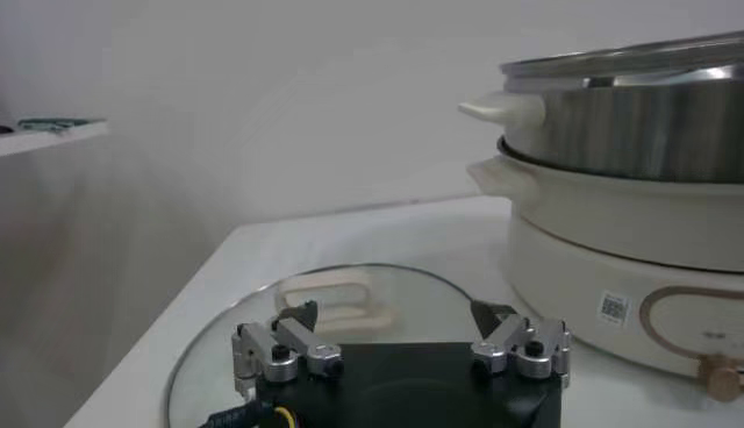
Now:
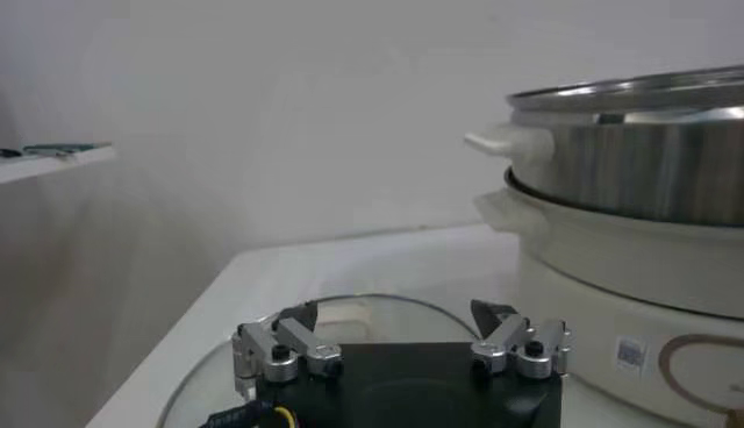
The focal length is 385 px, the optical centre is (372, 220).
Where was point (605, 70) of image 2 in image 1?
[598, 40]
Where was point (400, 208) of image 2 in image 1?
[395, 182]
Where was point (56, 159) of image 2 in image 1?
[51, 134]
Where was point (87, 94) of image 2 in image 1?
[77, 69]
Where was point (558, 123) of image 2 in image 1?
[549, 89]
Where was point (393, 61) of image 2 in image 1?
[387, 32]
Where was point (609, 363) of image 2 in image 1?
[594, 318]
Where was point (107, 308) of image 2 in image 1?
[107, 285]
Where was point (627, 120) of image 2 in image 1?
[615, 83]
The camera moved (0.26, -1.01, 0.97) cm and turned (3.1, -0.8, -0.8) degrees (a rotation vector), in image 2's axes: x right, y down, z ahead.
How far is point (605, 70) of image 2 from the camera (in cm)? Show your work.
Match in image 1: (598, 40)
Lens distortion: small
Corrected for the turn = (598, 40) rotated by (-3.1, 0.8, 0.8) degrees = (602, 67)
Shift in x = 602 - 605 = -3 px, too small to triangulate
Estimated depth ~ 59.2 cm
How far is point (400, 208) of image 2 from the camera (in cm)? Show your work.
Match in image 1: (395, 182)
Lens distortion: small
Corrected for the turn = (395, 182) rotated by (-3.1, 0.8, 0.8) degrees = (401, 203)
Shift in y = 203 - 208 = -5 px, too small to triangulate
Estimated depth ~ 68.0 cm
